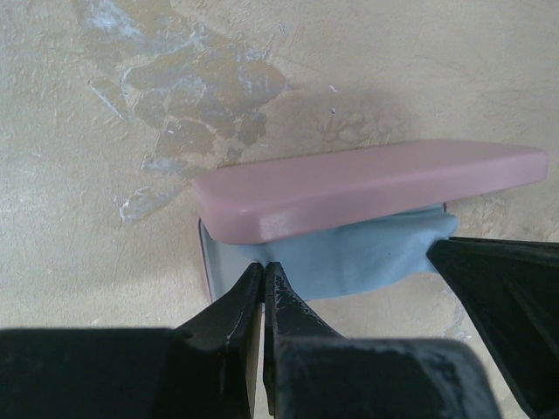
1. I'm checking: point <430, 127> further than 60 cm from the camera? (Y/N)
N.
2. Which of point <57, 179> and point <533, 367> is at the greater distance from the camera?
In terms of distance to the camera, between point <57, 179> and point <533, 367> the larger belongs to point <57, 179>.
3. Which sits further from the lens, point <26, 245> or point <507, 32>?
Of the pair point <507, 32> and point <26, 245>, the one farther out is point <507, 32>.
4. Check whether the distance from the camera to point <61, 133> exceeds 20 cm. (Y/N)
N.
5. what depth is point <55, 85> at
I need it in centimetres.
Point <55, 85> has a depth from the camera of 15.4 cm.
